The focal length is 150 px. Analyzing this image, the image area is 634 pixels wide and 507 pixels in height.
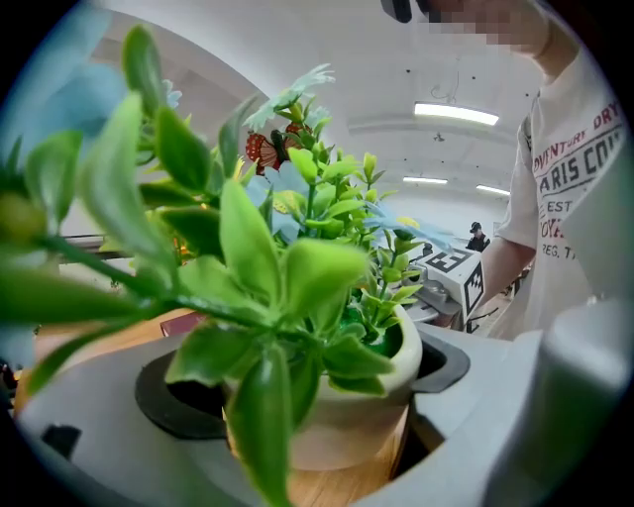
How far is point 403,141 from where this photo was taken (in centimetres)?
259.7

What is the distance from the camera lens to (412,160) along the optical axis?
316.6cm

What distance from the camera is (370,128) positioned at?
7.993 ft

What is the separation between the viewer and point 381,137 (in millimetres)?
2654

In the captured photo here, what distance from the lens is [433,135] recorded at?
2.132m

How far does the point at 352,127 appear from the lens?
8.246 ft

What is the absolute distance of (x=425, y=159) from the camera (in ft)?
9.729

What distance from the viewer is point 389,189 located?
4.546 m

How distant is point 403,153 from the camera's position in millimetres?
3033
